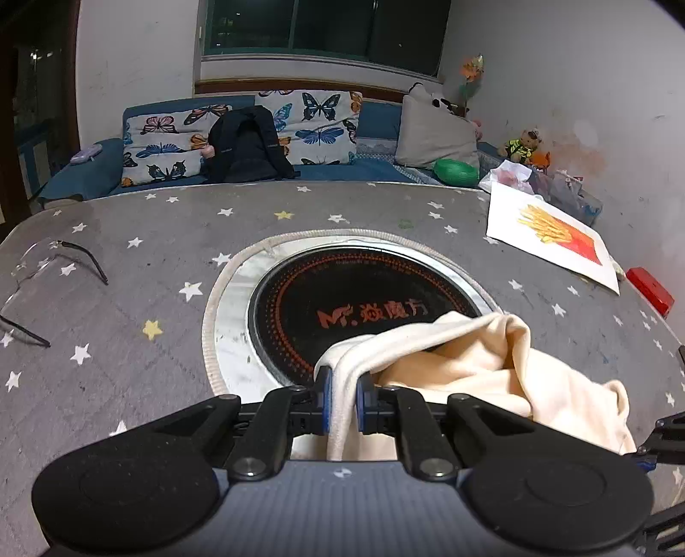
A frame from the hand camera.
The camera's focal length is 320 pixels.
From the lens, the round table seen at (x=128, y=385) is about 20.0 centimeters away.
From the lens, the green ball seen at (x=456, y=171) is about 161.9 centimeters away.
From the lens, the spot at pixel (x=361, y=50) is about 209.0 centimeters away.
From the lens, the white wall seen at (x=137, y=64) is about 117.3 centimeters away.
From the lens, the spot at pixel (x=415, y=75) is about 222.1 centimeters away.
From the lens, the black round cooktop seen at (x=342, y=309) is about 30.9 centimeters away.
